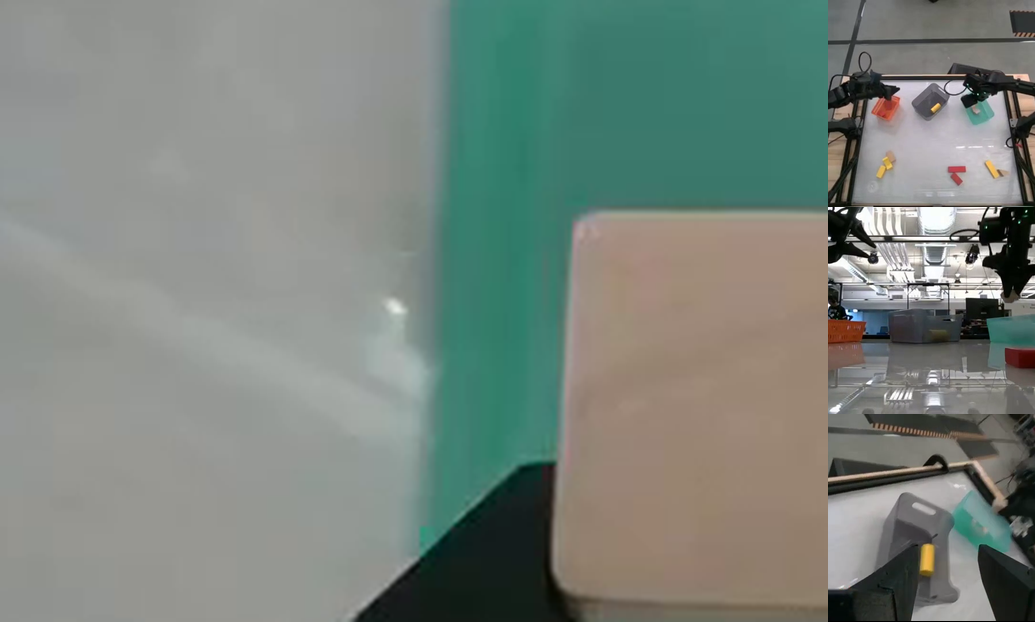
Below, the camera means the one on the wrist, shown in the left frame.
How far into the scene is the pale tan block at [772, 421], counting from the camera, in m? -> The camera is 0.087 meters from the pale tan block at [772, 421].
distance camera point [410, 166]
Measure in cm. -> I'd estimate 23.0 centimeters.
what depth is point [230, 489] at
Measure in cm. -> I'd say 24.6 centimeters.
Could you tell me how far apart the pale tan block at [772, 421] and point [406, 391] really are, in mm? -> About 152 millimeters, straight-line.
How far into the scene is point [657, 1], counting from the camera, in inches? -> I'd say 8.6 inches.
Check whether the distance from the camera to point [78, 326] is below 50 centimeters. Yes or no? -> yes
